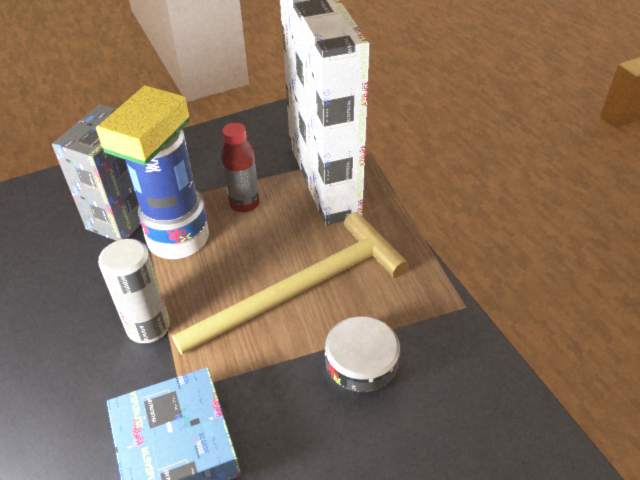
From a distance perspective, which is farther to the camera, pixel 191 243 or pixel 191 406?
pixel 191 243

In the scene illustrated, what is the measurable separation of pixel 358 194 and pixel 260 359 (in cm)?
26.7

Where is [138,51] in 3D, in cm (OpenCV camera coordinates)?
(-72.9, -75.7, 260.7)

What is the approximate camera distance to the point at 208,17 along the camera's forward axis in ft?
7.138

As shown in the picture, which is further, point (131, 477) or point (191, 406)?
point (191, 406)

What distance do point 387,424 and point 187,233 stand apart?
0.347 metres

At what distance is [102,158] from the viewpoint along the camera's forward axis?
0.802 metres

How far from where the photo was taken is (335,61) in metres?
0.727

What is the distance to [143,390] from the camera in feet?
2.269

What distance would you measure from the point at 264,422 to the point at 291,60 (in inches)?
18.69

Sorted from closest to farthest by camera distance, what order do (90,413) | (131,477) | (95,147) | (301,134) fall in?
(131,477), (90,413), (95,147), (301,134)

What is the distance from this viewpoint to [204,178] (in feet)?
3.239

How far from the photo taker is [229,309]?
784 millimetres

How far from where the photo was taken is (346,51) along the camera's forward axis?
72.2 centimetres

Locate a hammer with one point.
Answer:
(298, 283)

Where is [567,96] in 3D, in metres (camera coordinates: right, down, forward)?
(0.893, -0.518, 2.342)

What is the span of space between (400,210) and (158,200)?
1.122 feet

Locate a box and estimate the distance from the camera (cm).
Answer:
(98, 179), 81.4 cm

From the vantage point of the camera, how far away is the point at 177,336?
0.758 meters
